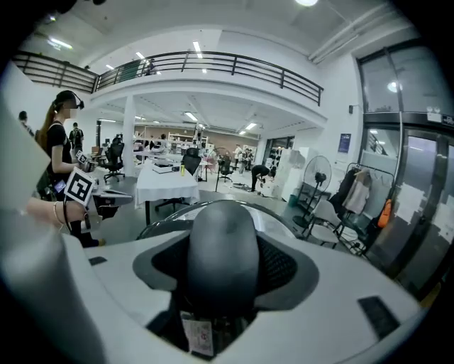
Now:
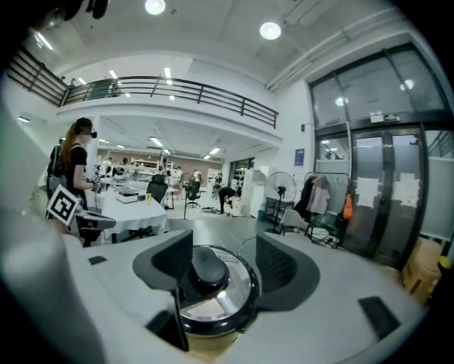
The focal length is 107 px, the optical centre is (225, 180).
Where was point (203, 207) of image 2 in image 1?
[235, 182]
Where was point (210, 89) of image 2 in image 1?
[244, 59]
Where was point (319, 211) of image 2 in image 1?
[355, 209]
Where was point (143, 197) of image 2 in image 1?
[177, 168]
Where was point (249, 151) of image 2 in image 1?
[288, 129]
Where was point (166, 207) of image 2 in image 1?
[199, 179]
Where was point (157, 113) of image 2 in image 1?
[189, 87]
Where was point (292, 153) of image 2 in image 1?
[337, 137]
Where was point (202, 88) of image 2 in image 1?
[236, 59]
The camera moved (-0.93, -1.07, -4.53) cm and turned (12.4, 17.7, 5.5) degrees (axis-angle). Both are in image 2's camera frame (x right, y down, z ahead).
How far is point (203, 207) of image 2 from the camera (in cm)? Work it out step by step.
Same point in image 1: (235, 182)
Lens distortion: small
Without the rotation = (235, 182) rotated by (-12.4, -17.7, -5.5) degrees = (203, 207)
Disparity in x = 203 - 203 = 0 px, too small to triangulate
Estimated depth ≈ 438.9 cm
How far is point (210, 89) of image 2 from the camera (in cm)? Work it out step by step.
Same point in image 1: (244, 59)
Lens distortion: too large to triangulate
Estimated depth ≈ 249.5 cm
